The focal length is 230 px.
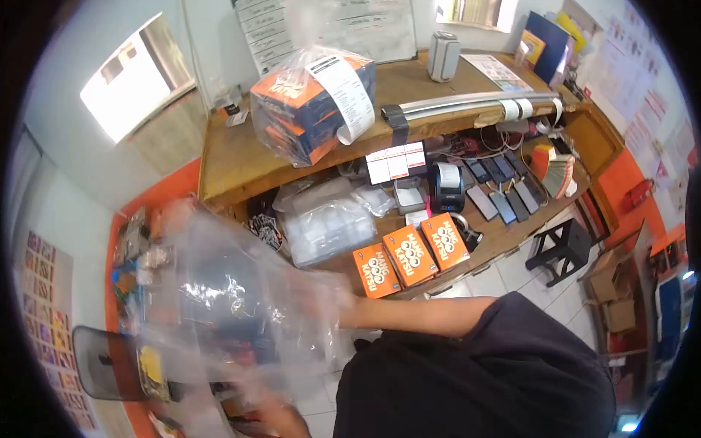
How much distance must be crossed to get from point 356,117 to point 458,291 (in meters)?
1.53

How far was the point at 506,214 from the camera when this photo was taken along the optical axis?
79.3cm

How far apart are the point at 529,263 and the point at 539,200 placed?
85.3cm

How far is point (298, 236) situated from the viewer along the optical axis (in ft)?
2.79

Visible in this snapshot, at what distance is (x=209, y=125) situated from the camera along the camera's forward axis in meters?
0.62

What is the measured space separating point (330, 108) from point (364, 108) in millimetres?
70

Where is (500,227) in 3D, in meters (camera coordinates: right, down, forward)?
(0.616, 0.033, 0.782)

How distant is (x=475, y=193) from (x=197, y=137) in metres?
1.22

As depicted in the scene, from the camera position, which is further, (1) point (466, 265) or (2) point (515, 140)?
(2) point (515, 140)

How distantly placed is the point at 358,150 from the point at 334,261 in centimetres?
42.0

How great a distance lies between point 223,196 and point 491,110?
813mm

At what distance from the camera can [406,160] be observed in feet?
2.76

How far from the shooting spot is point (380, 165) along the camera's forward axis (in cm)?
84.8

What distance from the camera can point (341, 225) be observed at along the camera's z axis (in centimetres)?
84.9

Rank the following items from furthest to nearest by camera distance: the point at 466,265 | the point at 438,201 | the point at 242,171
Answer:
the point at 438,201, the point at 466,265, the point at 242,171

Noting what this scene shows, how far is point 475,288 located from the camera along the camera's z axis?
4.770 ft

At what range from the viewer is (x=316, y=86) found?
0.36 m

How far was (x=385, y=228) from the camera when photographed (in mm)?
845

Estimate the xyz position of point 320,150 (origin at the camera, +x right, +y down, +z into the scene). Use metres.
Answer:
(-0.066, -0.149, 0.476)

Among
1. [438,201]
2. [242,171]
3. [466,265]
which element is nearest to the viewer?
[242,171]

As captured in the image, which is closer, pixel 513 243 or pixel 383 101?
pixel 383 101

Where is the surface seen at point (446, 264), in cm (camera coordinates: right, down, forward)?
(29.6, 14.0, 64.7)
